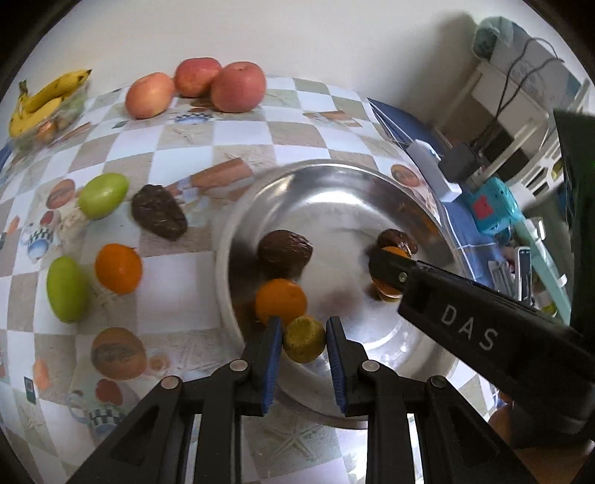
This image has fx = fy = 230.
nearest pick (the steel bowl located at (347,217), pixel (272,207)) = Pixel (272,207)
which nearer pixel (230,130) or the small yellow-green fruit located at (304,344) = The small yellow-green fruit located at (304,344)
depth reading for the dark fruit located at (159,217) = 146 millimeters
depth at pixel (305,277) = 185 millimeters
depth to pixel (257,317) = 149 millimeters
